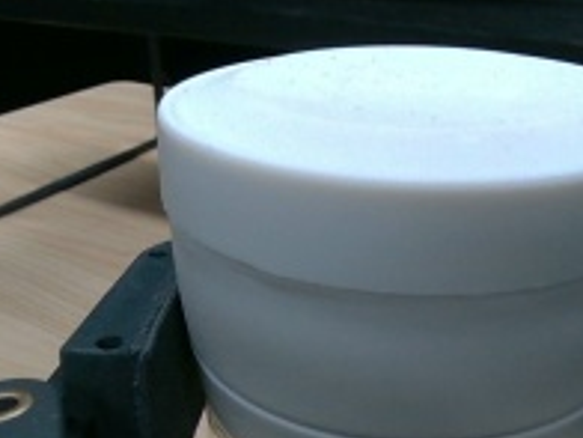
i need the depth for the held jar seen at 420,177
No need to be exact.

5 centimeters.

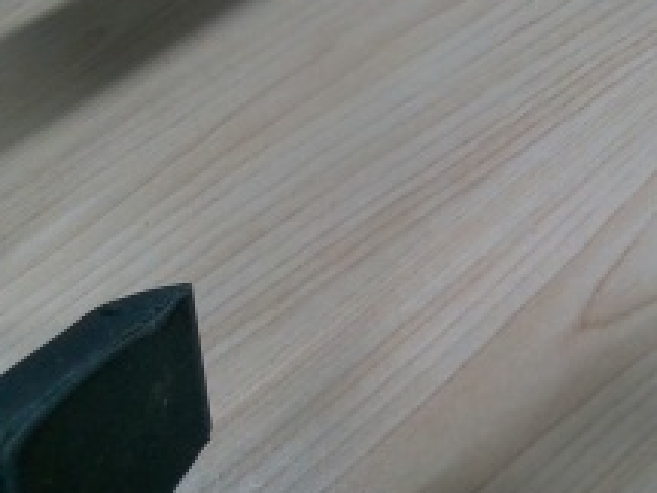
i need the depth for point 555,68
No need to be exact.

28 centimeters.

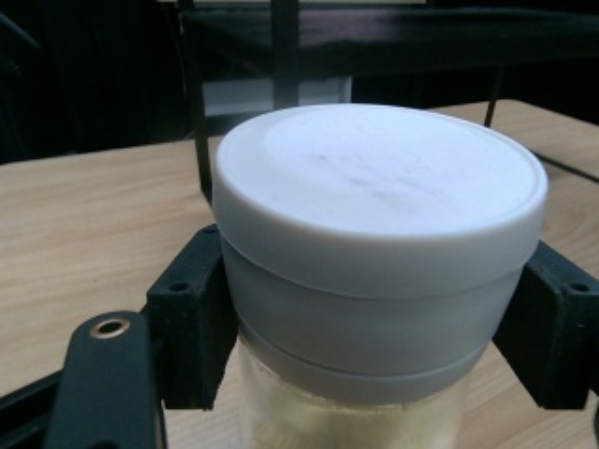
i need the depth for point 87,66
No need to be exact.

190 centimeters.

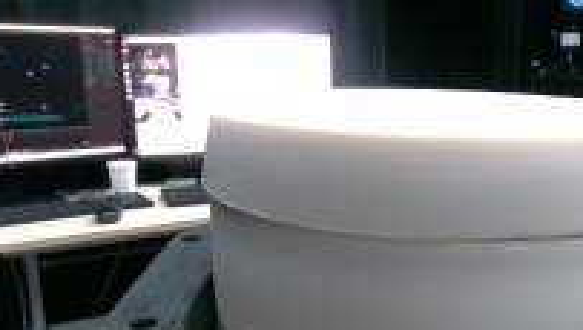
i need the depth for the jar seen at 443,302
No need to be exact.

6 centimeters.

